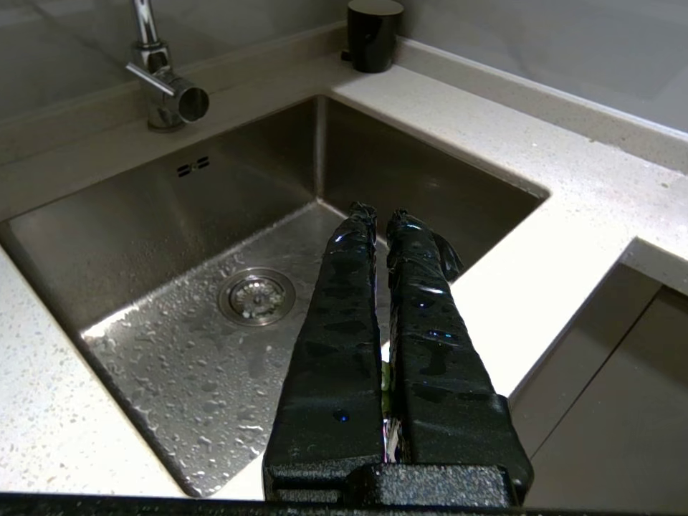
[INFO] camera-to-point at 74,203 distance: 533 mm
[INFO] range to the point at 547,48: 658 mm
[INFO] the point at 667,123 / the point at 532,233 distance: 273 mm
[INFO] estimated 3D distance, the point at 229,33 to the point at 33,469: 625 mm
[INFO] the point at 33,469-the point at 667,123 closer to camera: the point at 33,469
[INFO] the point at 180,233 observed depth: 668 mm
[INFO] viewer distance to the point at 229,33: 701 mm
